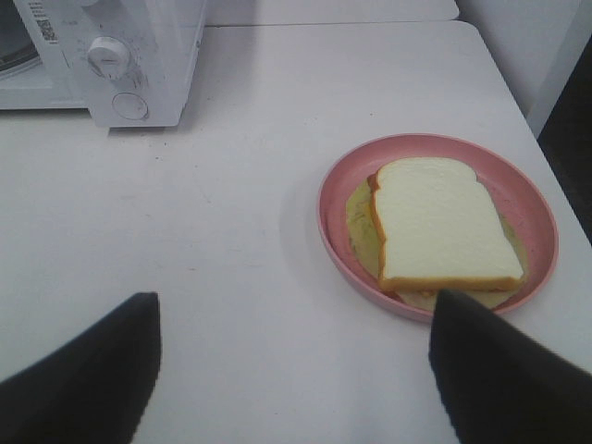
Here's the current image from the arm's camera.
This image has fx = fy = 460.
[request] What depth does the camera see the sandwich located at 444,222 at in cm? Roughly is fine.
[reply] Roughly 39 centimetres.
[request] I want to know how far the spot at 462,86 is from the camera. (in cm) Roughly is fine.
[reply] Roughly 59 centimetres.
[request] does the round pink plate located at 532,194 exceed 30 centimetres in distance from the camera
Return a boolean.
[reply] True
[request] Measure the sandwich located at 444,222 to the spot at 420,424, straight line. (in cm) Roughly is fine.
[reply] Roughly 16 centimetres.
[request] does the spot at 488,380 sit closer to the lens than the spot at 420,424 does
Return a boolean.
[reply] True
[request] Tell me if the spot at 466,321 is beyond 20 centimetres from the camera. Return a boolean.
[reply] False
